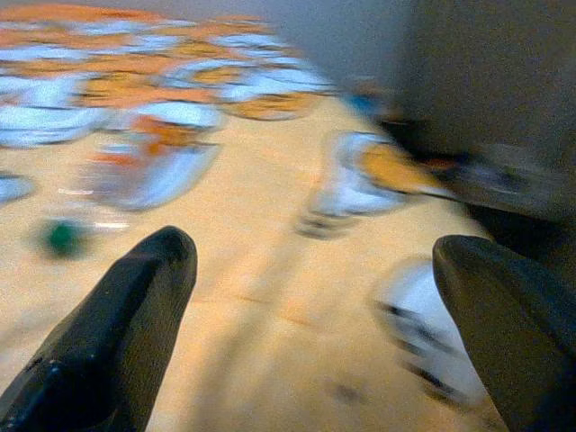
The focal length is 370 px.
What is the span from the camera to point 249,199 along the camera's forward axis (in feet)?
1.057

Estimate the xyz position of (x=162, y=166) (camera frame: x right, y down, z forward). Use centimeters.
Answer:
(-12.2, -4.7, 36.1)

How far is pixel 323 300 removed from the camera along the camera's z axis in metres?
0.258

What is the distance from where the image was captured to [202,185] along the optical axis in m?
0.338

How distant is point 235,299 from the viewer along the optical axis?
0.829 feet

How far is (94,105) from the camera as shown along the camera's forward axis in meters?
0.517

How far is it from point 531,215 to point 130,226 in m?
0.972

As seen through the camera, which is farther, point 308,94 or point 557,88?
point 557,88

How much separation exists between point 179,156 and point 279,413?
260 millimetres

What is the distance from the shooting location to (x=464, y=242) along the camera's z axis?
0.303 feet

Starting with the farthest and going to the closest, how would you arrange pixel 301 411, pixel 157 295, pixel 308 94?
1. pixel 308 94
2. pixel 301 411
3. pixel 157 295

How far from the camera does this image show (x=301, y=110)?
1.558ft

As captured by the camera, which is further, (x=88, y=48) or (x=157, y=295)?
(x=88, y=48)

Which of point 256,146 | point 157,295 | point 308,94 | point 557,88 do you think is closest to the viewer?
point 157,295

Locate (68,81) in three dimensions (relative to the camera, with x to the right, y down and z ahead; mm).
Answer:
(-368, -225, 621)

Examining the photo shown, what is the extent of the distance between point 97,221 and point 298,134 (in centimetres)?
22.5

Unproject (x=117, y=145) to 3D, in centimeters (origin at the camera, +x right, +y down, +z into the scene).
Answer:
(-17.4, -7.1, 37.8)

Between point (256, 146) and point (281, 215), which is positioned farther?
point (256, 146)

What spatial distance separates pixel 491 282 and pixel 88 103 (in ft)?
1.906

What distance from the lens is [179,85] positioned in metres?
0.575

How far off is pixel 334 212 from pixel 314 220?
0.066 feet

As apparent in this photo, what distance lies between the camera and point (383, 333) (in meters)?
0.255

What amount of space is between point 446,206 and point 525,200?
0.749 metres
